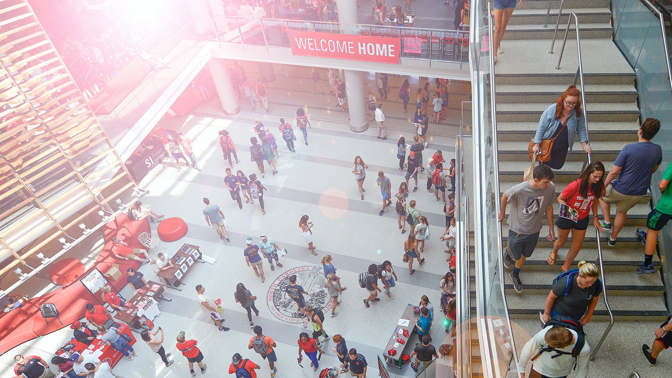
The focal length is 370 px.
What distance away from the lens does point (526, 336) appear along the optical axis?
14.1 ft

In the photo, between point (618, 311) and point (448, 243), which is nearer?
point (618, 311)

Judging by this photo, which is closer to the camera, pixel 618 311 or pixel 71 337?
pixel 618 311

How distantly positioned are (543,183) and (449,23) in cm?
1349

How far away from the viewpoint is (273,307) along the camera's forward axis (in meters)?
8.68

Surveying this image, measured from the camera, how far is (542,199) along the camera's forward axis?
398cm

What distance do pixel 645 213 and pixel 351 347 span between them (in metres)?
5.61

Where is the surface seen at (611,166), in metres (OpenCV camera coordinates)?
(3.98, -0.32, 5.31)

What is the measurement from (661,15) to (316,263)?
7907mm

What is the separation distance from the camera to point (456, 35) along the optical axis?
35.0 feet

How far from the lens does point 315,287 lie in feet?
29.5

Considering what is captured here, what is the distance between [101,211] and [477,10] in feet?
35.3

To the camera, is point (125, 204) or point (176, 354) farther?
point (125, 204)

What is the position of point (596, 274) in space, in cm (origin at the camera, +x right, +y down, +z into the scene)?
(229, 75, 324)

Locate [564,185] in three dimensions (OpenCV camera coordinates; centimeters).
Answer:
(323, -5, 521)

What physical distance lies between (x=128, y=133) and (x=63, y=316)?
17.5 feet

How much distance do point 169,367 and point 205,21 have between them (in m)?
11.7

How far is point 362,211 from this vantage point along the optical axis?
427 inches

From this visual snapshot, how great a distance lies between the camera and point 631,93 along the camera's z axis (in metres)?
5.59

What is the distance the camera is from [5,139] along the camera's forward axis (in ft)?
27.8

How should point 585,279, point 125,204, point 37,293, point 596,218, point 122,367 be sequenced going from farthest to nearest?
1. point 125,204
2. point 37,293
3. point 122,367
4. point 596,218
5. point 585,279

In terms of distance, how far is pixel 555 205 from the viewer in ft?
16.9

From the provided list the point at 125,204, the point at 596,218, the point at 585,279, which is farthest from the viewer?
the point at 125,204
